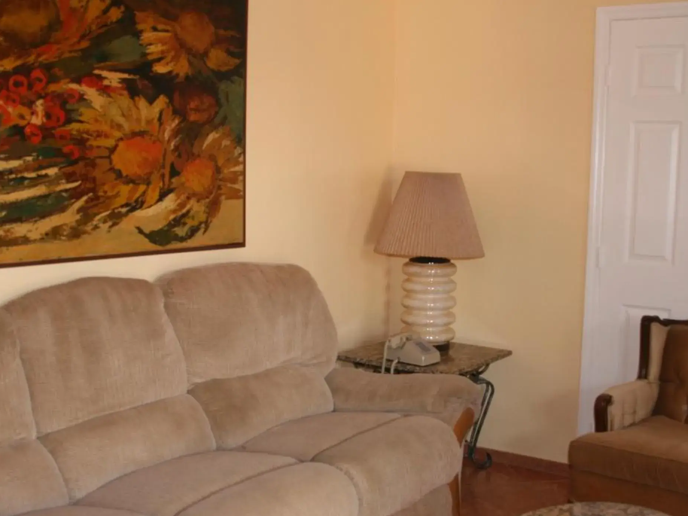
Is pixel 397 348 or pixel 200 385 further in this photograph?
pixel 397 348

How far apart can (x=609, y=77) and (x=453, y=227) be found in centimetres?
97

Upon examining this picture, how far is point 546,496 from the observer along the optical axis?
14.0 feet

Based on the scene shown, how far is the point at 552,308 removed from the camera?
456 centimetres

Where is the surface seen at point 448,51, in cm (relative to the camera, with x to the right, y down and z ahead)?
(52, -103, 481)

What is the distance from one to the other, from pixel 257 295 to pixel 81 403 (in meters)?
0.93

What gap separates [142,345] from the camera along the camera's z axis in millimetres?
3227

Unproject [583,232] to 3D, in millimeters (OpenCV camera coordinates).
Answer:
(1116, -120, 4451)

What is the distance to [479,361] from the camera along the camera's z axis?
4322 millimetres

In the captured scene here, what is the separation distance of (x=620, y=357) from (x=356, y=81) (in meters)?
1.82

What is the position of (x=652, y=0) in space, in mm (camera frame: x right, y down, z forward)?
(1348, -1124, 4206)

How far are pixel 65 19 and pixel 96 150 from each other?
1.47 ft

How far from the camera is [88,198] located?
3.35 metres

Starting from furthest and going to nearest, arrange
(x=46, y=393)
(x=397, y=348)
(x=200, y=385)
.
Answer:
(x=397, y=348) > (x=200, y=385) > (x=46, y=393)

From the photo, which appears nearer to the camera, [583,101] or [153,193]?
[153,193]

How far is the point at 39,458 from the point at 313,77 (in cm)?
227

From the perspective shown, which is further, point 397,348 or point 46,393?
point 397,348

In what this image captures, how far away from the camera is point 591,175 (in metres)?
4.39

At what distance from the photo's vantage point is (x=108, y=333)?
3130 mm

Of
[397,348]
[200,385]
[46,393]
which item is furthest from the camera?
[397,348]

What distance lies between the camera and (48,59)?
3177 mm

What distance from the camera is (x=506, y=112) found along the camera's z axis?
4651mm

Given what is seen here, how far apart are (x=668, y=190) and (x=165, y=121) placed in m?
2.18
